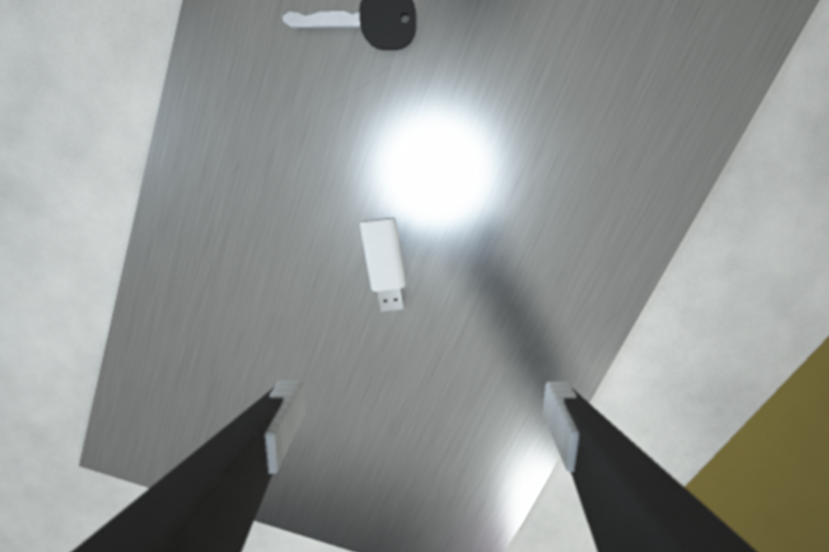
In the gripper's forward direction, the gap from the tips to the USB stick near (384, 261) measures 3.0 inches.
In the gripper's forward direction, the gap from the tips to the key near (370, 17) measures 3.2 inches.
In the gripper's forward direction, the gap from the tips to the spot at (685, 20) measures 3.2 inches.
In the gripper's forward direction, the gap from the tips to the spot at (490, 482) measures 3.2 inches.
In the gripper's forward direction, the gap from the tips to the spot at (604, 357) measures 3.1 inches.
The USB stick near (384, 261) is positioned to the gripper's left.
